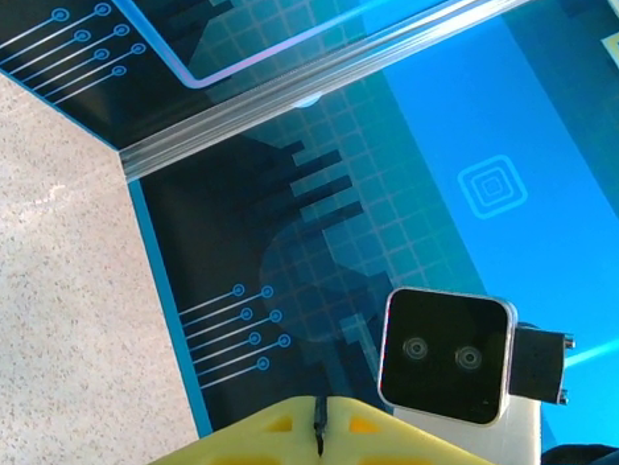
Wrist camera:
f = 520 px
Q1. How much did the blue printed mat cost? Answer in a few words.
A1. Can't tell from the photo.

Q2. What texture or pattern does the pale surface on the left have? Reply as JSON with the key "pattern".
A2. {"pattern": "speckled"}

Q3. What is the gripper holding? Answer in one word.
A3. Nothing

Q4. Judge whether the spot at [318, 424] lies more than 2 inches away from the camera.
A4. yep

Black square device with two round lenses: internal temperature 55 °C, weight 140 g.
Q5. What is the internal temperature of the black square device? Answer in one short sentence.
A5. Its internal temperature is 55 °C.

